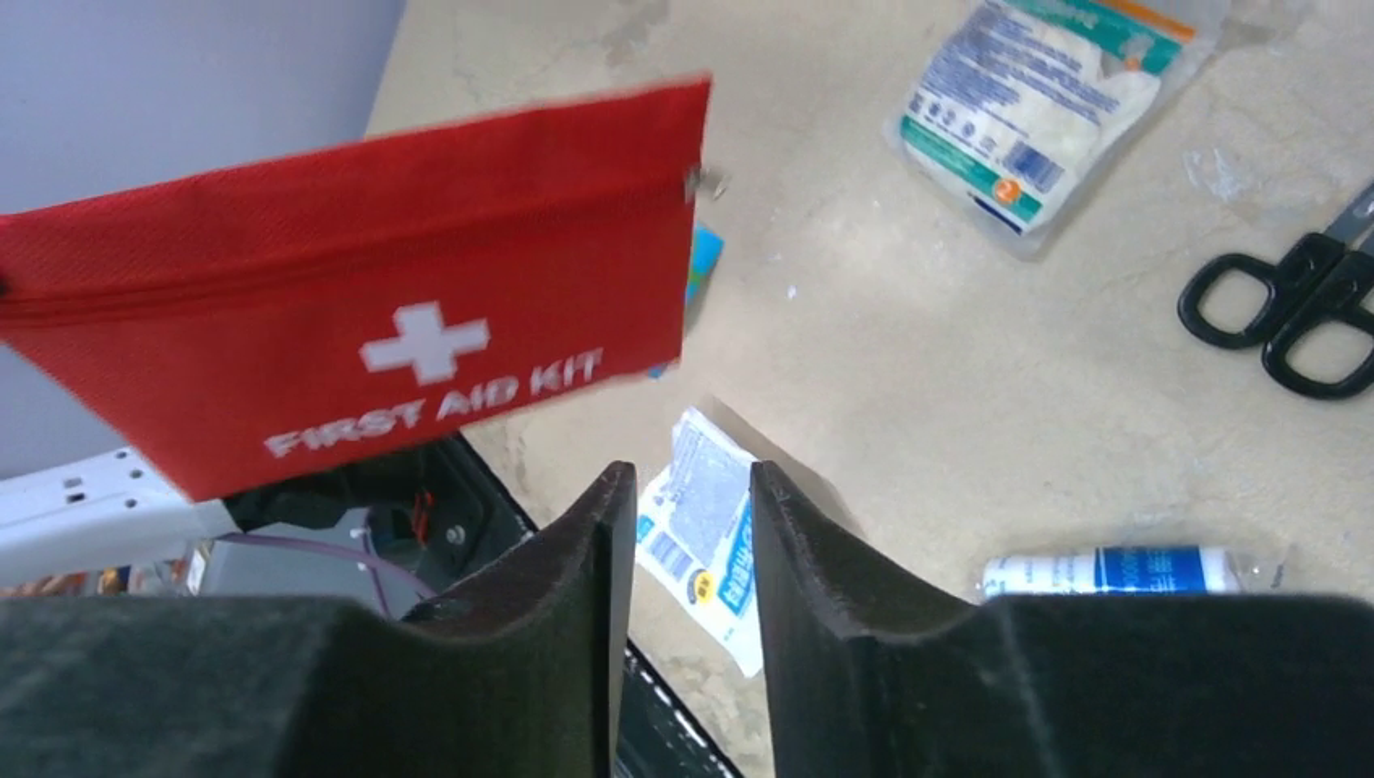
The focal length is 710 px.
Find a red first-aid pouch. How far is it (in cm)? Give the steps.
Pixel: (298, 308)
Endpoints: (44, 370), (690, 233)
Size in the image = sqrt((690 - 44)^2 + (370 - 233)^2) = 660 px
Actual size: about 16.8 cm
Depth = focal length * actual size / size in the image = 710 * 16.8 / 660 = 18.1 cm
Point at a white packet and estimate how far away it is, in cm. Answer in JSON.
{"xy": [1057, 72], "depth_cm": 28.1}
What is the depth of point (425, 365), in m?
0.206
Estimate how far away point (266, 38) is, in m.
0.574
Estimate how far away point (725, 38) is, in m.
0.395
